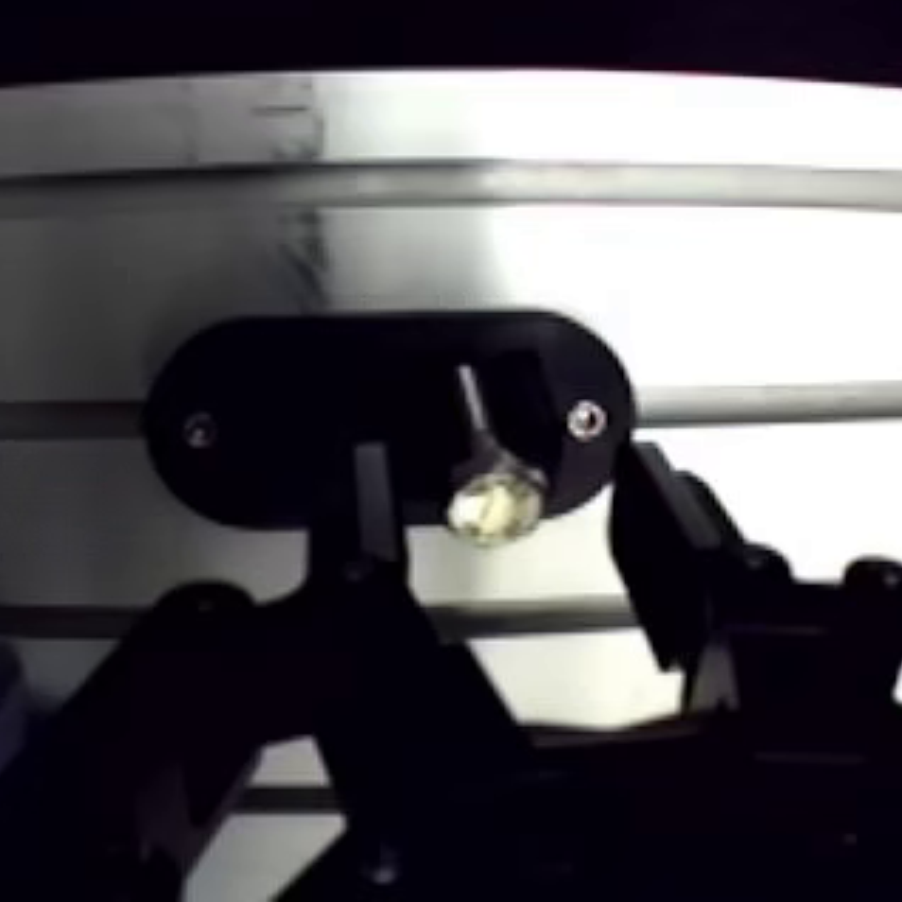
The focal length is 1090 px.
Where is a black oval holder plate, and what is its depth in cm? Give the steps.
Pixel: (256, 418)
Edge pixels: (140, 429), (636, 409)
Apparent size = √((636 − 140)² + (429 − 409)²) = 496 px
Actual size ≈ 10.6 cm
Distance = focal length × actual size / apparent size = 1090 × 10.6 / 496 = 23.3 cm
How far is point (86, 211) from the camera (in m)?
0.231
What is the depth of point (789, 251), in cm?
22.7
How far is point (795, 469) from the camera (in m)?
0.238
